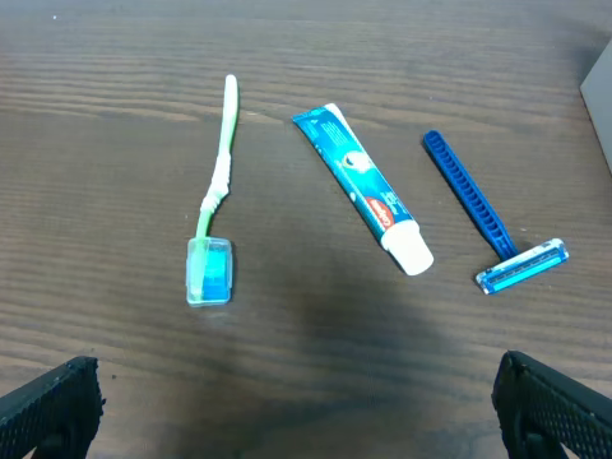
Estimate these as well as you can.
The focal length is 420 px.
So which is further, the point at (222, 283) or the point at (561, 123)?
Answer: the point at (561, 123)
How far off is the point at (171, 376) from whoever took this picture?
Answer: approx. 0.195 m
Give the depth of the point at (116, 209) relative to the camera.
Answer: approx. 0.250 m
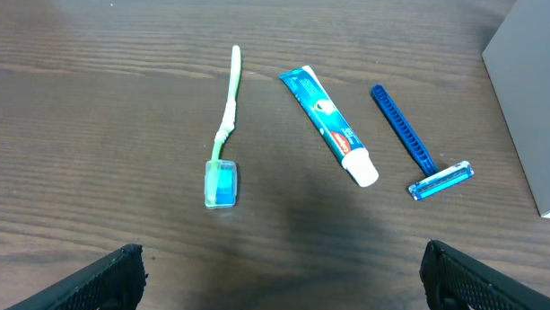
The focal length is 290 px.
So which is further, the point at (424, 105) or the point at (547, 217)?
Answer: the point at (424, 105)
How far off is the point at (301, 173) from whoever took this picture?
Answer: approx. 0.233 m
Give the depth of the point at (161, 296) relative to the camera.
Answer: approx. 0.185 m
